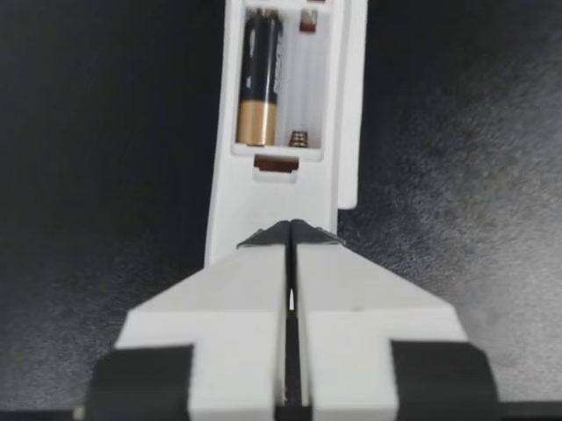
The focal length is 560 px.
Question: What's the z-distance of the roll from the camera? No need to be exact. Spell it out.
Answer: no roll in this image

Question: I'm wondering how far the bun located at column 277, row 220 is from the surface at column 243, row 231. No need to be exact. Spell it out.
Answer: not found

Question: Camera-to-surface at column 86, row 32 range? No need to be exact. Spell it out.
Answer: twenty-three centimetres

